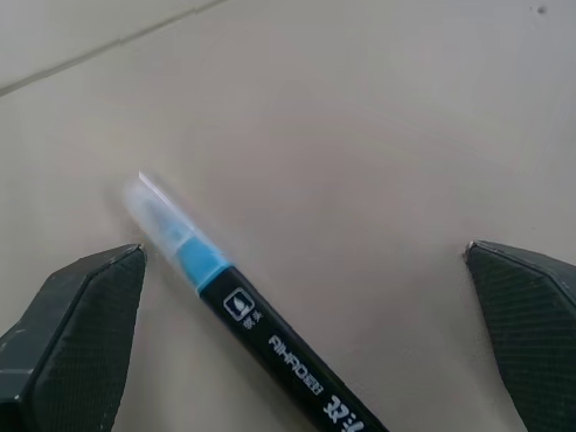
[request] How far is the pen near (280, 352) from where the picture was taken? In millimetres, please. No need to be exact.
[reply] 89 millimetres
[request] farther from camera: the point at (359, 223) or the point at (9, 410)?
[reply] the point at (359, 223)
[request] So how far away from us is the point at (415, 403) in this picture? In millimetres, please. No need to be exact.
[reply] 90 millimetres
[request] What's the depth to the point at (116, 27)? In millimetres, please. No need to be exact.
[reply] 145 millimetres
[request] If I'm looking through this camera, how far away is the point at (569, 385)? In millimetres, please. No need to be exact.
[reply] 67 millimetres
